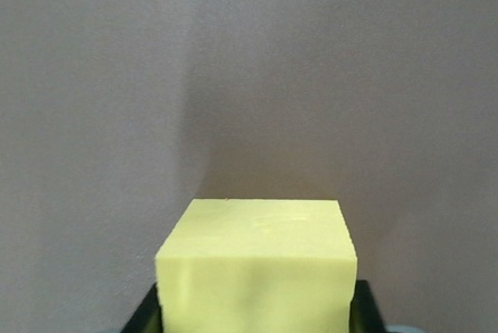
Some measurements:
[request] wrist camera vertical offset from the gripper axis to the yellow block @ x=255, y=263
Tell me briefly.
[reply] Roughly 3 centimeters up.
